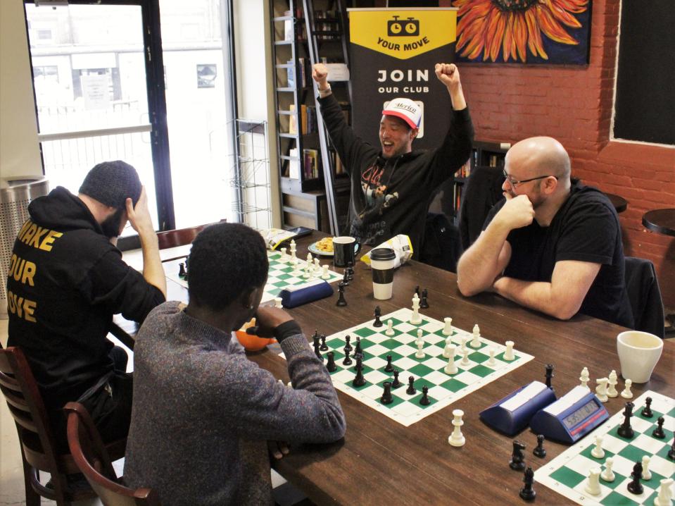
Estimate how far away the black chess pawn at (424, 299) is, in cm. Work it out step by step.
Edges: (423, 288), (424, 309)
Actual span ≈ 7.1 cm
Apparent span = √((424 - 423)² + (309 - 288)²) = 21 px
Focal length ≈ 680 px
Distance = focal length · actual span / apparent span = 680 · 7.1 / 21 = 229.9 cm
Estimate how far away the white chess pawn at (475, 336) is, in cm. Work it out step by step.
Edges: (478, 325), (473, 348)
Actual span ≈ 7.1 cm
Apparent span = √((478 - 473)² + (348 - 325)²) = 24 px
Distance = focal length · actual span / apparent span = 680 · 7.1 / 24 = 201.2 cm
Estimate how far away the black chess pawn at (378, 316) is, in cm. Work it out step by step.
Edges: (378, 305), (376, 327)
Actual span ≈ 7.0 cm
Apparent span = √((378 - 376)² + (327 - 305)²) = 22 px
Distance = focal length · actual span / apparent span = 680 · 7.0 / 22 = 216.4 cm
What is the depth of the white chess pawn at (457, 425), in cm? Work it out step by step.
Edges: (456, 409), (456, 447)
Actual span ≈ 8.8 cm
Apparent span = 447 - 409 = 38 px
Distance = focal length · actual span / apparent span = 680 · 8.8 / 38 = 157.5 cm
